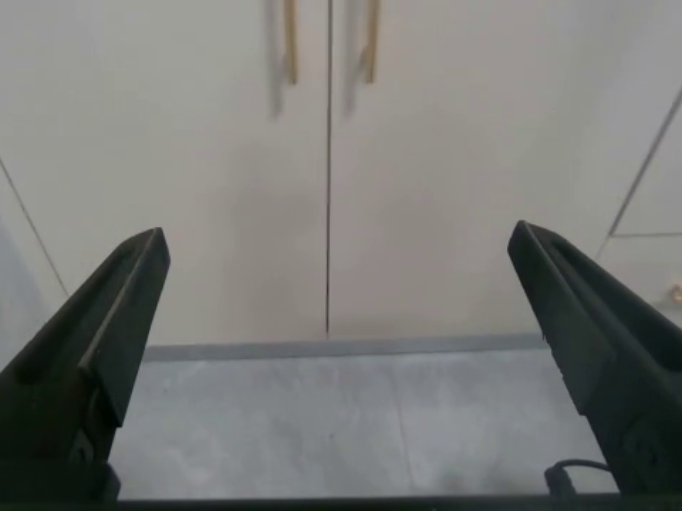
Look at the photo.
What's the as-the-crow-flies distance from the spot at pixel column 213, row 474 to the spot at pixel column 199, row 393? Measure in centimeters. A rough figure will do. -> 15
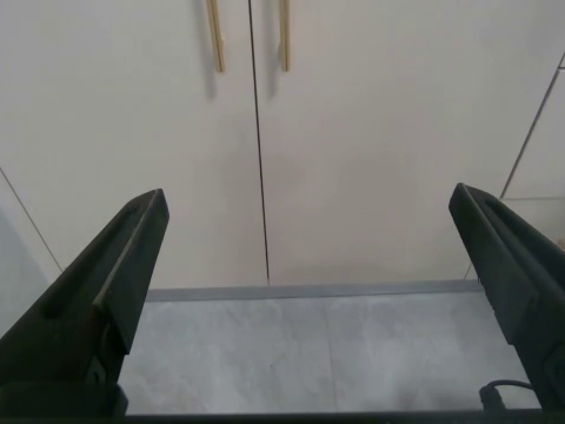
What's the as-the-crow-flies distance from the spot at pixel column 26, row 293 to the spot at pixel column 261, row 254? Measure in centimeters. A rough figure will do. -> 42
